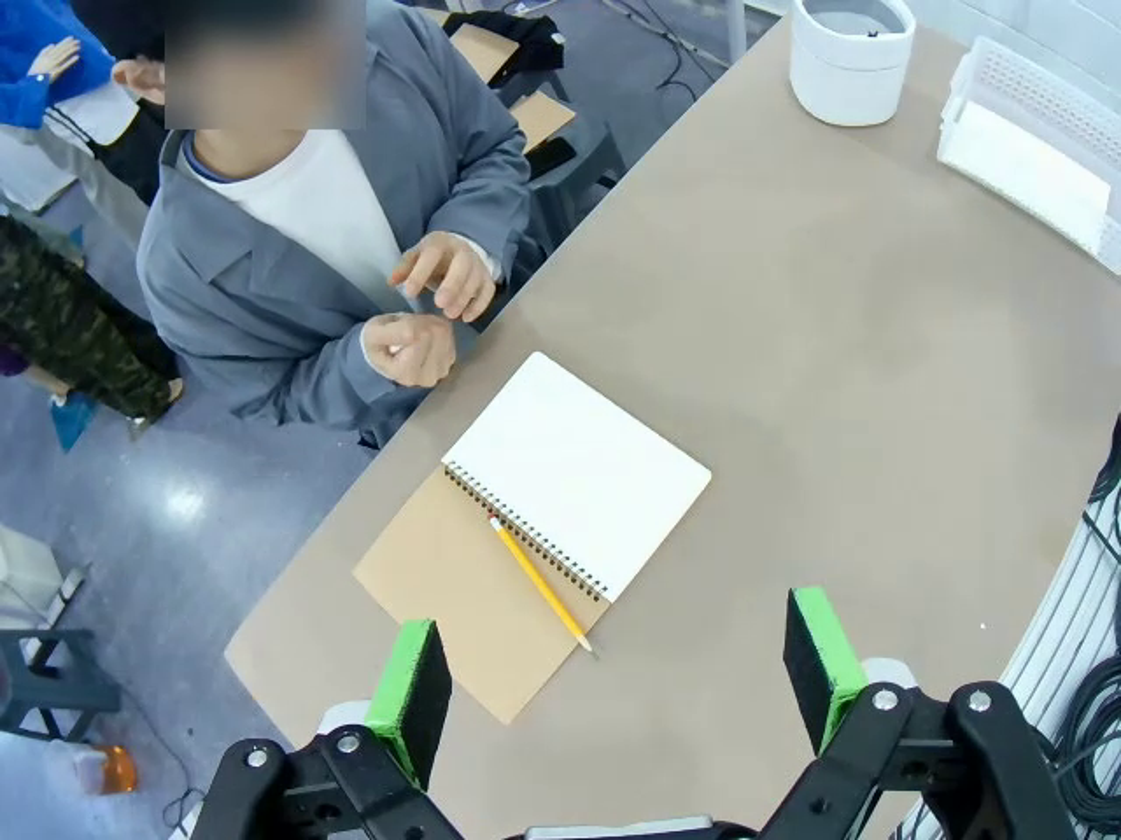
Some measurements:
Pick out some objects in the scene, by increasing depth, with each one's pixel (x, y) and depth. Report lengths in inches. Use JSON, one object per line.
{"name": "white plastic container", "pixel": [848, 58], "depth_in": 21.1}
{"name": "spiral notebook", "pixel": [589, 490], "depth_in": 21.9}
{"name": "white plastic basket", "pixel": [1037, 140], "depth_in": 22.6}
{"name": "dark gray stool", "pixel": [556, 195], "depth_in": 52.2}
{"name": "orange plastic bottle", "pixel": [119, 770], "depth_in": 54.5}

